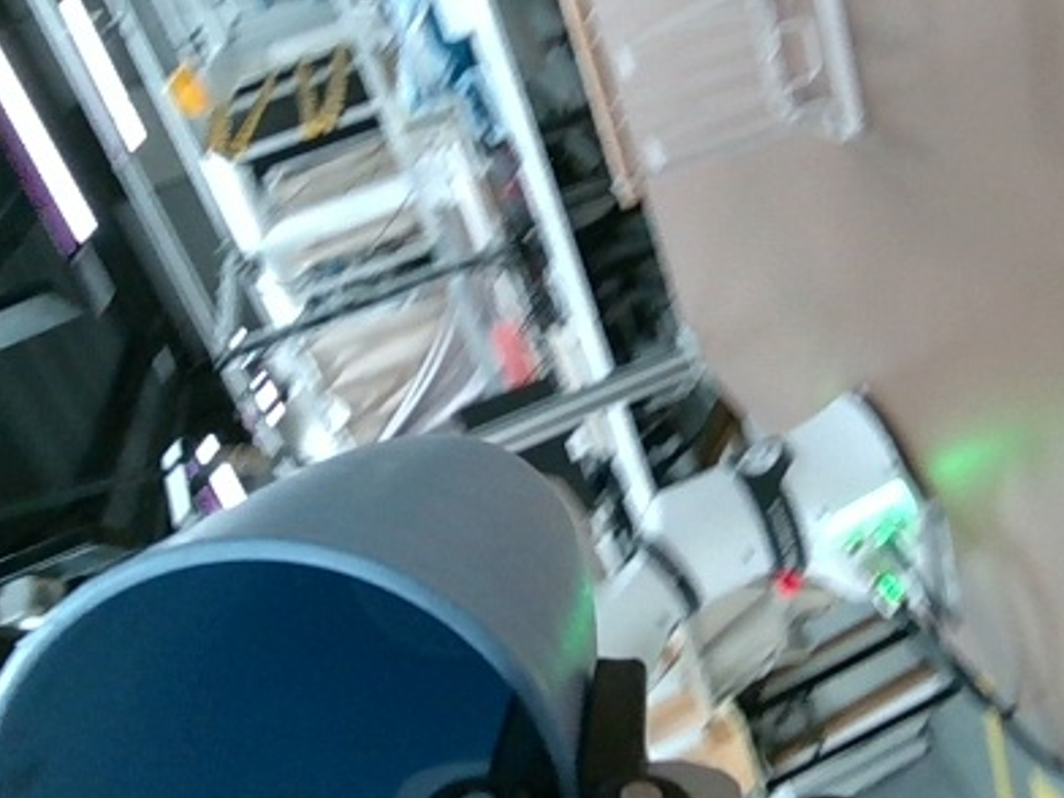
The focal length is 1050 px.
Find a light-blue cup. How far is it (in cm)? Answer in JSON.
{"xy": [329, 650], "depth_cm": 21.1}
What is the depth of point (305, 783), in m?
0.193
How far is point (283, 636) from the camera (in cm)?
20.2
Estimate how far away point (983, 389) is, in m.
0.802
